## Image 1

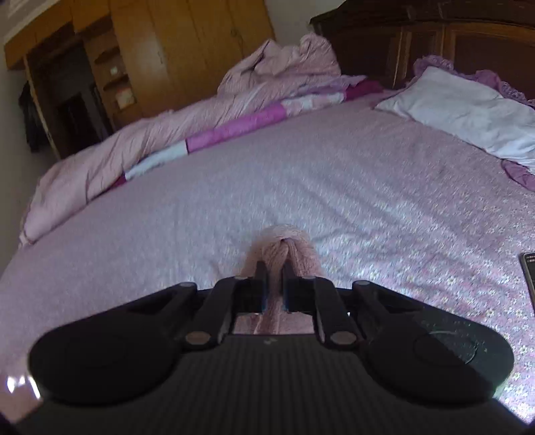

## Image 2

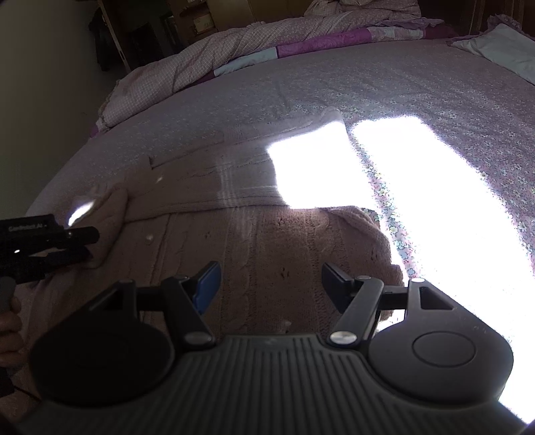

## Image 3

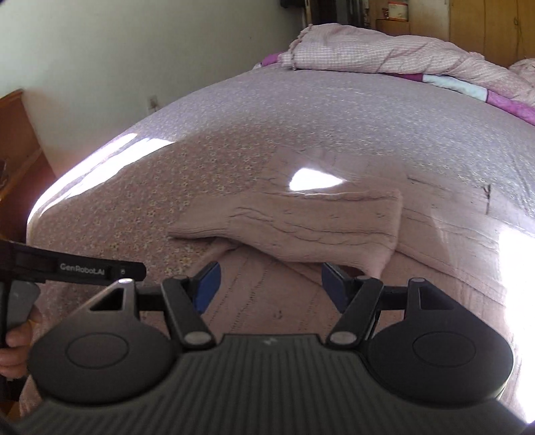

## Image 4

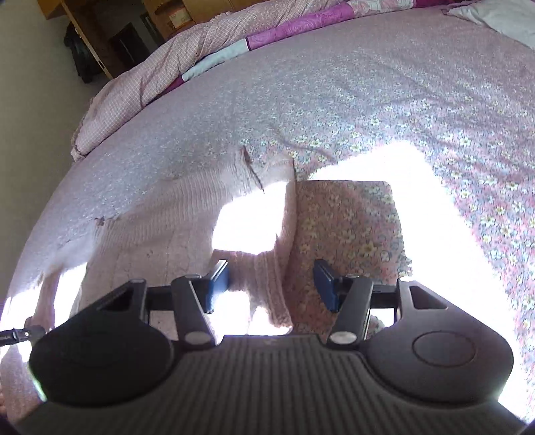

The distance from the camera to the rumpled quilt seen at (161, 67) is 30 inches.
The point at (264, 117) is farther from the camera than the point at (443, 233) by 8 inches.
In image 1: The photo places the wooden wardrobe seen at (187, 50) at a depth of 79 inches.
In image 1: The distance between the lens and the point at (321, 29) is 55 inches.
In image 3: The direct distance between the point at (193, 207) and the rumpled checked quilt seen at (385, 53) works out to 35 inches.
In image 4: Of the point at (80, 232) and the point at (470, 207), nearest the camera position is the point at (470, 207).
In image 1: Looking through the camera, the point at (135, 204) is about 25 inches away.
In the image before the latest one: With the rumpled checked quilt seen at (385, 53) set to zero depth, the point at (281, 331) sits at -21 inches.
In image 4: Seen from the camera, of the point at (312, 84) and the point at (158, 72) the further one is the point at (158, 72).
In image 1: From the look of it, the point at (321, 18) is 53 inches from the camera.
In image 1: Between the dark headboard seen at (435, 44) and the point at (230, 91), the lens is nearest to the dark headboard seen at (435, 44).
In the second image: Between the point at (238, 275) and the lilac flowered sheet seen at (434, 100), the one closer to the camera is the point at (238, 275).
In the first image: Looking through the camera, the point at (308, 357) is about 2 inches away.
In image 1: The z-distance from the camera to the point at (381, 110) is 30 inches.
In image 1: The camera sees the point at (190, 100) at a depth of 89 inches.
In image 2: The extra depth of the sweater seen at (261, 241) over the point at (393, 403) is 6 inches.
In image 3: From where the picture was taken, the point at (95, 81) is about 46 inches away.
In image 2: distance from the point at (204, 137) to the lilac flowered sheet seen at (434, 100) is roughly 15 inches
